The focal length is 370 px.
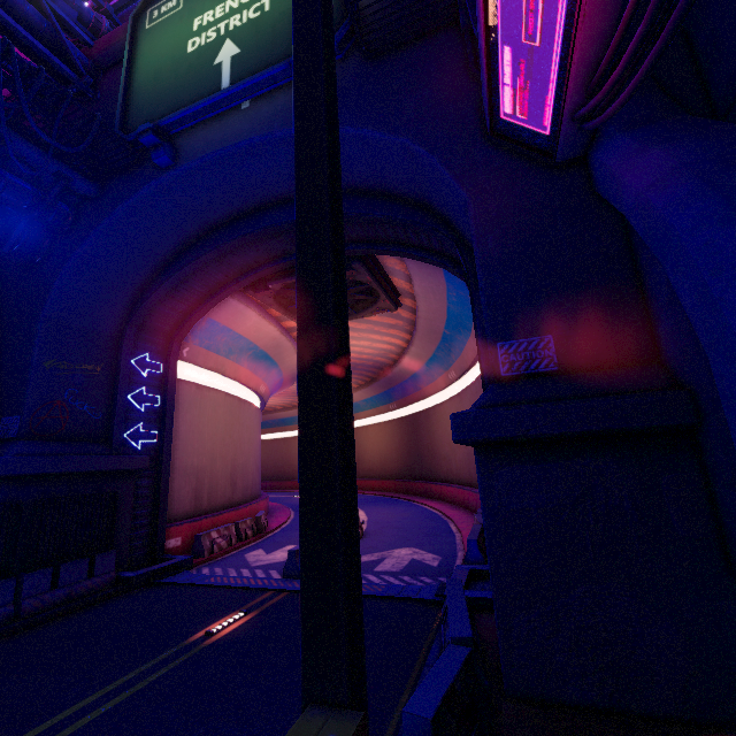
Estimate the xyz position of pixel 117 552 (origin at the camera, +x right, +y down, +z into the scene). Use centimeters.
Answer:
(-846, 624, 1245)

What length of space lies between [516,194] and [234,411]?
62.5 feet

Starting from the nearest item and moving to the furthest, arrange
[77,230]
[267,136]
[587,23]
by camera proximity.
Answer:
[587,23] < [267,136] < [77,230]

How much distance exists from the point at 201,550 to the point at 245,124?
15.0 meters

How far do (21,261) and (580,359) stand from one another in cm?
1651

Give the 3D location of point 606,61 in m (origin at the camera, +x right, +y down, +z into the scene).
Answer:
(2.97, -3.82, 4.59)

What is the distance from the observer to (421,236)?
1175 centimetres

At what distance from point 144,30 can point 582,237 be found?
48.7ft

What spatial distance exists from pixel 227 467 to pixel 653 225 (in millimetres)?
20662

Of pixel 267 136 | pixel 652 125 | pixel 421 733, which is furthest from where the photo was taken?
pixel 267 136

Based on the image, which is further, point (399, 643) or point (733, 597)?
point (399, 643)

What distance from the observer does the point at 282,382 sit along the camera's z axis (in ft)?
103

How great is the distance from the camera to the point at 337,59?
884 cm

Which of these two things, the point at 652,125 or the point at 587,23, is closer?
the point at 587,23

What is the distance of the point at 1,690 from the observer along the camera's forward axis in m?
6.38

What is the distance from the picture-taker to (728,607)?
451cm

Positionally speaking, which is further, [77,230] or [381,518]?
[381,518]

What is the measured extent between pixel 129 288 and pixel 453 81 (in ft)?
41.1

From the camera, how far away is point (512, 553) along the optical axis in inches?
213

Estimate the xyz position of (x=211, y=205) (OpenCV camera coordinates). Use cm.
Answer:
(-525, -544, 1231)

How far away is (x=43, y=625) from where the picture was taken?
9.16 m

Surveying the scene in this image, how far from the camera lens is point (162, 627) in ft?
28.2

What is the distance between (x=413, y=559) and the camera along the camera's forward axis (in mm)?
13047
